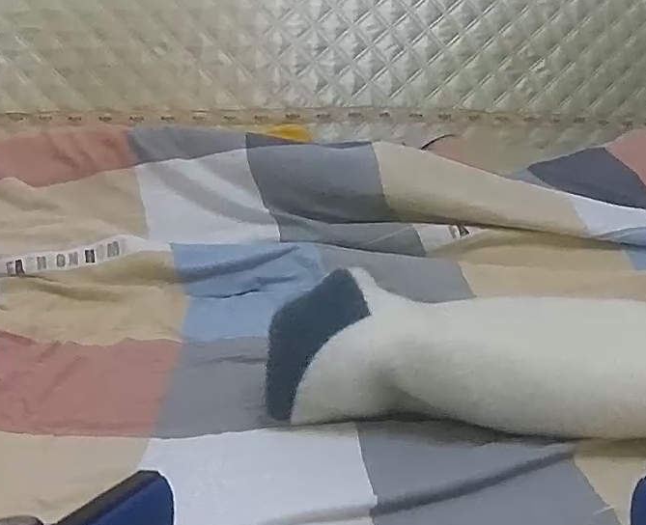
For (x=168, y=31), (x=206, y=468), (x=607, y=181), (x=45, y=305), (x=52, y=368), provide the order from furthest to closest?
(x=168, y=31) → (x=607, y=181) → (x=45, y=305) → (x=52, y=368) → (x=206, y=468)

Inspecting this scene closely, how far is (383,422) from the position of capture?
557mm

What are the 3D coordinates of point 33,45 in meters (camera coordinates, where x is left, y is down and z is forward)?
(0.548, -0.408, 1.243)

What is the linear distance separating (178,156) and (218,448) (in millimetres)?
554

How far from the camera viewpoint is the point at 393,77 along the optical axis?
133.3 centimetres

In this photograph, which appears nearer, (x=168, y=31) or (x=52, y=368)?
(x=52, y=368)

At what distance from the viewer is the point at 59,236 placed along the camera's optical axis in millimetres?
909

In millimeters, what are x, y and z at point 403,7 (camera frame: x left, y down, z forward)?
(-142, -482, 1301)

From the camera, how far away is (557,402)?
506mm

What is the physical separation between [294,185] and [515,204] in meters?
0.294

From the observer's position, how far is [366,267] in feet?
2.895

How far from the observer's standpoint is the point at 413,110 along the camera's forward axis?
1353 millimetres

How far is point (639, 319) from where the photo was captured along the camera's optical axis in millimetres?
558

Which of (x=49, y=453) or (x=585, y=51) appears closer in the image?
(x=49, y=453)

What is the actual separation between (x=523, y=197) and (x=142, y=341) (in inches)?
20.73

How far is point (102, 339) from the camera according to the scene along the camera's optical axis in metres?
0.776

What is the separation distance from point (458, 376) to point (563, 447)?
0.316ft

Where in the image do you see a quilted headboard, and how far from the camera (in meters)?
(329, 25), 1.299 meters
